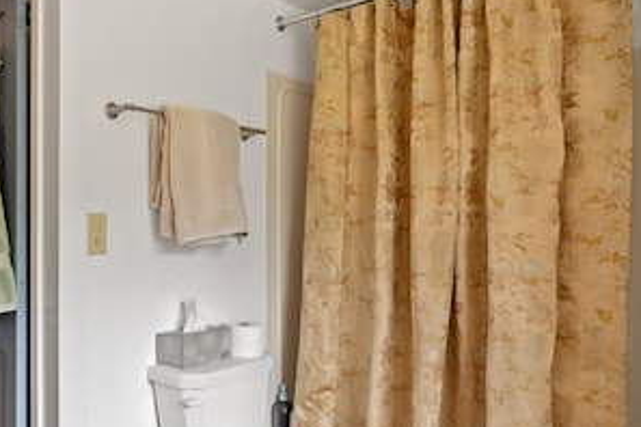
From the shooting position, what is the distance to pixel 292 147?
2330 mm

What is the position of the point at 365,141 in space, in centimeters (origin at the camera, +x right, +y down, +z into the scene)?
(13, -25, 206)

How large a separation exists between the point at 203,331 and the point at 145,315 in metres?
0.21

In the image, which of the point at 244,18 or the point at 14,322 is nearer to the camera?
the point at 14,322

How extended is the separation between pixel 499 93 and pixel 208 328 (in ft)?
3.71

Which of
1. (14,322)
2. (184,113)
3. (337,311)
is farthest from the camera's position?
(337,311)

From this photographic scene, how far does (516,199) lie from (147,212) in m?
1.07

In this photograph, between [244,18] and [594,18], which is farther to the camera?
[244,18]

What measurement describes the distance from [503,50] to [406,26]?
399mm

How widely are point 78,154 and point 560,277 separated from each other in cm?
139

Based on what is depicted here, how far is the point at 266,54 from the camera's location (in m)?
2.21

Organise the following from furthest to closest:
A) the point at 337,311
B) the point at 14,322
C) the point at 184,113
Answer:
the point at 337,311, the point at 184,113, the point at 14,322

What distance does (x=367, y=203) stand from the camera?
2.05 meters

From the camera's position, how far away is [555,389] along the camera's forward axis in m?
1.75

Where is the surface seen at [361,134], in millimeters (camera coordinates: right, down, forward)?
(114, -275, 2056)

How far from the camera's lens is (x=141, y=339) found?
5.47 ft

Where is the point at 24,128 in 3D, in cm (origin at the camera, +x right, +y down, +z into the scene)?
(-87, -25, 148)

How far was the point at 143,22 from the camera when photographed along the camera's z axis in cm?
168

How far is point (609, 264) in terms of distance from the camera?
171 centimetres

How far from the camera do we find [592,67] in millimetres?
1735

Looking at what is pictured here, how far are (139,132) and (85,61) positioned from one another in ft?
0.91

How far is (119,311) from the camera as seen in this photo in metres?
1.59

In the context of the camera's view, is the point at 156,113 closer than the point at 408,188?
Yes
